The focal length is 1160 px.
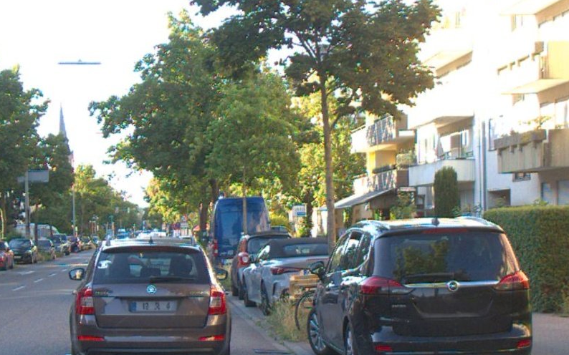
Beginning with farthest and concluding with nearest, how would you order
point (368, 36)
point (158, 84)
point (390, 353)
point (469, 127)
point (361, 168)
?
point (361, 168), point (469, 127), point (158, 84), point (368, 36), point (390, 353)

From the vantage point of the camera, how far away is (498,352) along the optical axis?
11.3 m

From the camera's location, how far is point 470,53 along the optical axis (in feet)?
171

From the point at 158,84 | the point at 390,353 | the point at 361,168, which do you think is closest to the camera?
the point at 390,353

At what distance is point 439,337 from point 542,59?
29.5 metres

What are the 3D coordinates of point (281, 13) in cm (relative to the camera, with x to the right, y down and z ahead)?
(-7, -253, 1893)

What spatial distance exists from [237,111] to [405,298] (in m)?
22.5

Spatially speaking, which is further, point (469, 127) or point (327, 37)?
point (469, 127)

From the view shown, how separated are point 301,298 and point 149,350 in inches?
242

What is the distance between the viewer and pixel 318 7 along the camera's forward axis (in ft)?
57.8

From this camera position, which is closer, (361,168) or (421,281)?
(421,281)

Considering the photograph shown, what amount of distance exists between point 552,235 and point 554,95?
75.2 ft

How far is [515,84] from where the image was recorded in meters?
41.9

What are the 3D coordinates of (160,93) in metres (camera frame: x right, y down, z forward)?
(-5.42, -3.50, 50.47)

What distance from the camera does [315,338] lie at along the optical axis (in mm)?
14869

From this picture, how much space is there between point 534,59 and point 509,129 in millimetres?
7580

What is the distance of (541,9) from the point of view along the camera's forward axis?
140 ft

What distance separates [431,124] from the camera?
54857mm

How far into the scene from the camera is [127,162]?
61.9 m

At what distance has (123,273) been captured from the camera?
461 inches

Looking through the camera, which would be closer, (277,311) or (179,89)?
(277,311)

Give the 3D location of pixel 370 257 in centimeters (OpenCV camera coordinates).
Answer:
(87, 77, 1179)

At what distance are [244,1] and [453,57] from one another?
3591 centimetres
